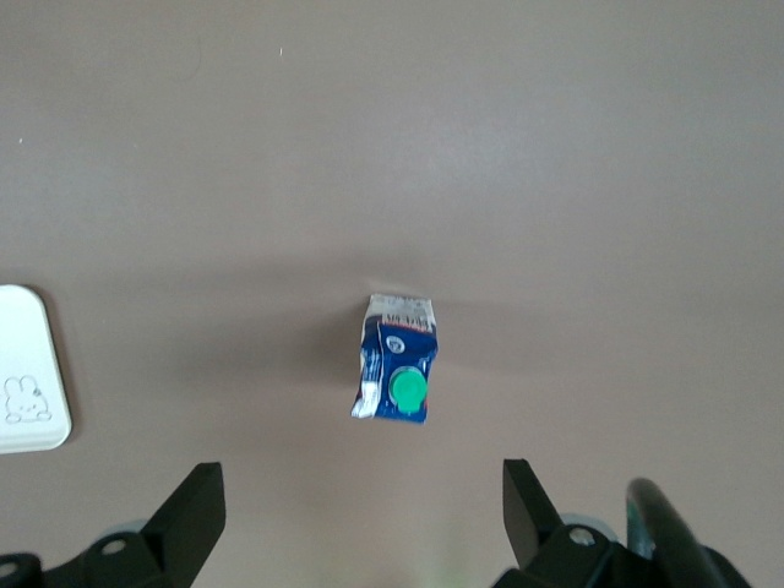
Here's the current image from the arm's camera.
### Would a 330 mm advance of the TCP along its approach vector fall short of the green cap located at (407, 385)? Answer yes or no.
No.

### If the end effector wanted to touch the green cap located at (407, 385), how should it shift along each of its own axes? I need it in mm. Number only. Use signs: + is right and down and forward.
[23, 43, 233]

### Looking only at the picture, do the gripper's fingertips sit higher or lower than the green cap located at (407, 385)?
Lower.

